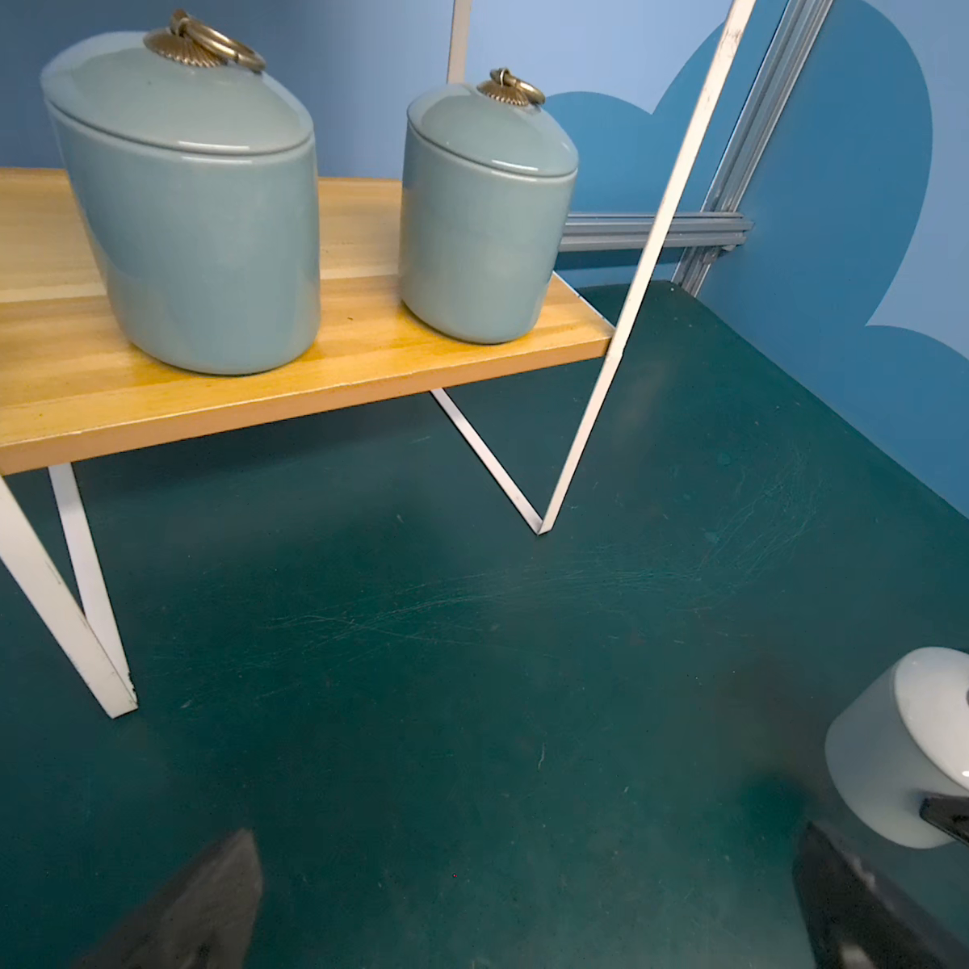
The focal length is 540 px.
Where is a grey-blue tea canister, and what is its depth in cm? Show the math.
Location: (187, 139)
Edge pixels: (88, 231), (315, 162)
Apparent span = sqrt((315 - 88)^2 + (231 - 162)^2) = 237 px
True span ≈ 7.3 cm
Depth = focal length * true span / apparent span = 540 * 7.3 / 237 = 16.6 cm
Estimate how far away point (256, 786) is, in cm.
26.4
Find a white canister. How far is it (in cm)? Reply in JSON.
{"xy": [946, 728], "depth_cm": 25.7}
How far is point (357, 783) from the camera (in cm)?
27.6
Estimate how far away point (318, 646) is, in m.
0.313
